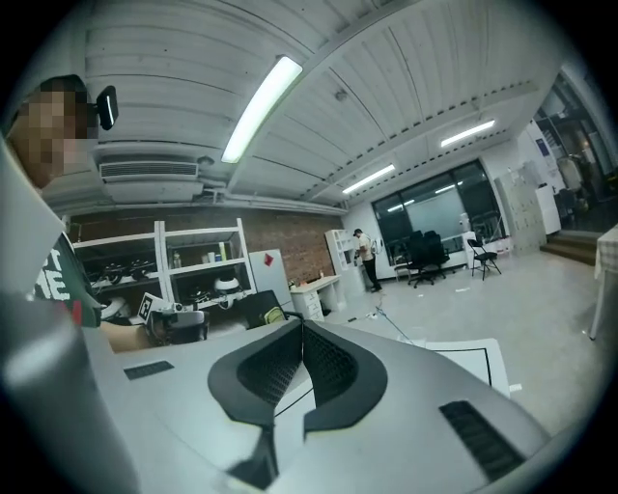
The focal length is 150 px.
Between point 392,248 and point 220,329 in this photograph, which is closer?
point 220,329

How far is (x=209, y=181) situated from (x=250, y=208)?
107.0 centimetres

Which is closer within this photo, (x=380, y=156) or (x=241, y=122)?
(x=241, y=122)

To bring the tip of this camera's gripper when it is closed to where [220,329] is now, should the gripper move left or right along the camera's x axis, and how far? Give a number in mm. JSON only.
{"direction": "left", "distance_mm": 1078}

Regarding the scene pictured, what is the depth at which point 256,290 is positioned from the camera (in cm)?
187.4

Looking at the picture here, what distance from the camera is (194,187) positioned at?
5.667 ft

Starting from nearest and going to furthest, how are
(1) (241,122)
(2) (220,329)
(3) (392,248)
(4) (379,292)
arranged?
(1) (241,122) → (2) (220,329) → (4) (379,292) → (3) (392,248)

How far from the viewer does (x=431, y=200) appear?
3.468m

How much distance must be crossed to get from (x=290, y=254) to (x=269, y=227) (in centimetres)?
76.8

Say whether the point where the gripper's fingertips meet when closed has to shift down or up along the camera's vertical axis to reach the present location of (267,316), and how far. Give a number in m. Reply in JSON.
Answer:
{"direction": "down", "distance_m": 0.698}

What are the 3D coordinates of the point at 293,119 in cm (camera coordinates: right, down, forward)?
(-16.5, -162.2, 150.0)

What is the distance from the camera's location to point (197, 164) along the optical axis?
1.492 metres

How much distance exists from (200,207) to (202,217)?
0.194 metres

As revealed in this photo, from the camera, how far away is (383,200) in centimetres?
449.3

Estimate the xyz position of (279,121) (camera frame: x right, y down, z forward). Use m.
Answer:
(-0.332, -1.573, 1.477)

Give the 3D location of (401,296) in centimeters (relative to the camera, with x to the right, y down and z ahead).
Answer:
(204.0, 107.3, 272.4)

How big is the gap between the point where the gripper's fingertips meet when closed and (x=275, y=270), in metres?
2.181

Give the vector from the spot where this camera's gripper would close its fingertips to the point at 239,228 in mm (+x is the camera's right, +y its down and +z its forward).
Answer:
(-917, -314, 1823)

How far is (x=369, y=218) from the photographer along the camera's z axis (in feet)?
15.520

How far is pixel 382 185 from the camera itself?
13.788 feet

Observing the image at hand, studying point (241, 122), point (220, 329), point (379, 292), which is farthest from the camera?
point (379, 292)

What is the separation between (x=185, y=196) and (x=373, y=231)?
5025 millimetres

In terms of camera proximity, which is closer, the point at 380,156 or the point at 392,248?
the point at 380,156

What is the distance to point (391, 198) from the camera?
169.49 inches

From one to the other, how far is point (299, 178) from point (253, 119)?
2029 millimetres

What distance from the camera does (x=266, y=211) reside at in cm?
318.1

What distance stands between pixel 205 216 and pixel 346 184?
343.8 centimetres
